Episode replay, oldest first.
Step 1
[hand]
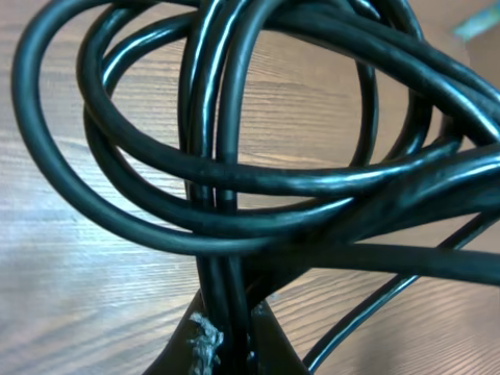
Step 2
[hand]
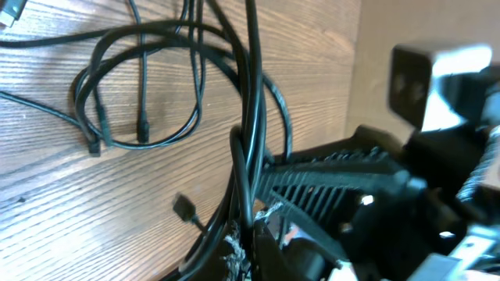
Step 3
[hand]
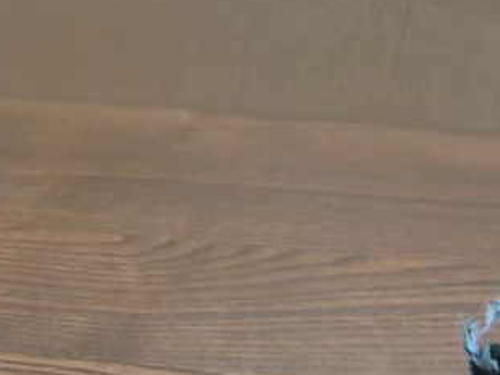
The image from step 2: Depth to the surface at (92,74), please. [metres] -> Approximately 0.221 m
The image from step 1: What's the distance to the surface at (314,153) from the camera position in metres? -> Approximately 0.492 m
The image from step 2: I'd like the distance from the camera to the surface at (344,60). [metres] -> Approximately 0.728 m
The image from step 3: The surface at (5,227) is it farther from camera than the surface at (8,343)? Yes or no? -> Yes
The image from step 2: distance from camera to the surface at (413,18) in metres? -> Approximately 0.682 m
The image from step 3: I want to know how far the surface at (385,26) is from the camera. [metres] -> Approximately 0.576 m
